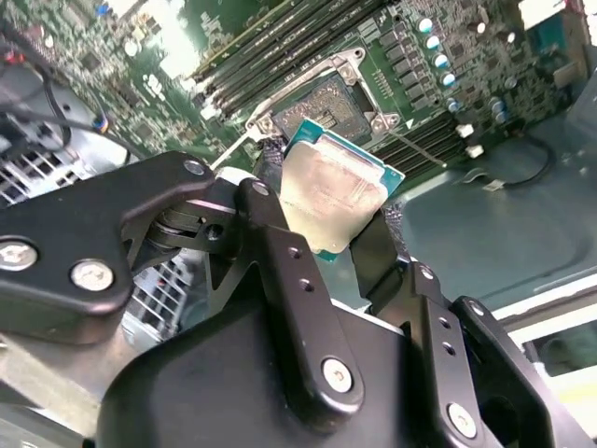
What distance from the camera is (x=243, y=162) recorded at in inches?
12.04

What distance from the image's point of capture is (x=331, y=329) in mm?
71

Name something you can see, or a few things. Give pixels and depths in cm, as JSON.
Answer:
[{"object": "cpu", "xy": [335, 190], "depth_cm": 14.3}]

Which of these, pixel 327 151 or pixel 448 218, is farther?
pixel 448 218

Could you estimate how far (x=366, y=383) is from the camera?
0.07 meters

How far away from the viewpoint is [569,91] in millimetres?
262

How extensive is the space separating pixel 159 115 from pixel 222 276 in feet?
0.72

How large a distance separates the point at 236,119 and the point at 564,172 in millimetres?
228

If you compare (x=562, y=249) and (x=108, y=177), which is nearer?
(x=108, y=177)

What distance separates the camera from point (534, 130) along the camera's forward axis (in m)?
0.28

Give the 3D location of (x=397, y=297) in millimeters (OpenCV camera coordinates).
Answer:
(31, 23, 115)

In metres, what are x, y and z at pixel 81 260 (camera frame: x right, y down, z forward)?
(-0.036, 0.007, 0.062)

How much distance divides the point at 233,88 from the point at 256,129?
0.109ft

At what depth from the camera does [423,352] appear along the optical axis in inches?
3.19

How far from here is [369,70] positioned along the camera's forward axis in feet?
0.85

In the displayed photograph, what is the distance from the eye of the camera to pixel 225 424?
53mm

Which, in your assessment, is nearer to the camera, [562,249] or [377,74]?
[562,249]

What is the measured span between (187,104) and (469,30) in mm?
204
